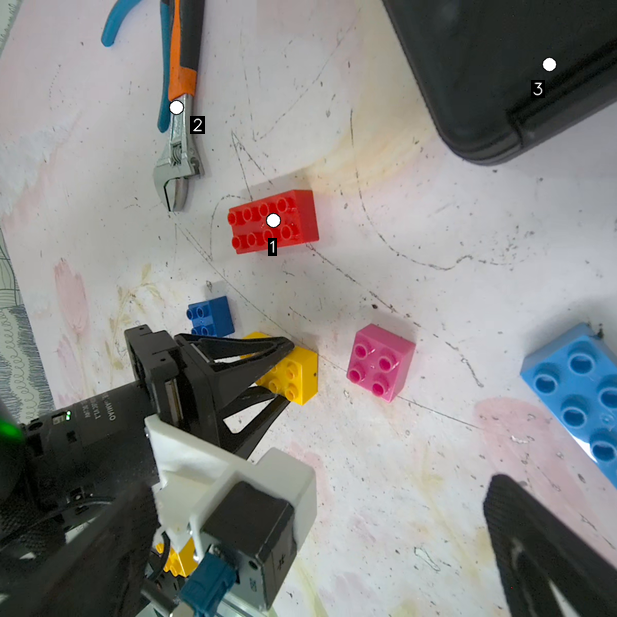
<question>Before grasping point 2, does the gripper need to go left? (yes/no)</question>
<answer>yes</answer>
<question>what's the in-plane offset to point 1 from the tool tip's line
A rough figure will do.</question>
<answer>left: 0.03 m and up: 0.03 m</answer>
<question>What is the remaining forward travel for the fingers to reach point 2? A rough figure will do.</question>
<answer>0.25 m</answer>
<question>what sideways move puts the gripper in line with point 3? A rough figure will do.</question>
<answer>right: 0.07 m</answer>
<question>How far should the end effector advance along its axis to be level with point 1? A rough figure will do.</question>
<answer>0.17 m</answer>
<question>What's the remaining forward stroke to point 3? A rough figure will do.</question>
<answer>0.05 m</answer>
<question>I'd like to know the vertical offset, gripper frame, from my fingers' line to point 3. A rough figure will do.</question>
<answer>up: 0.10 m</answer>
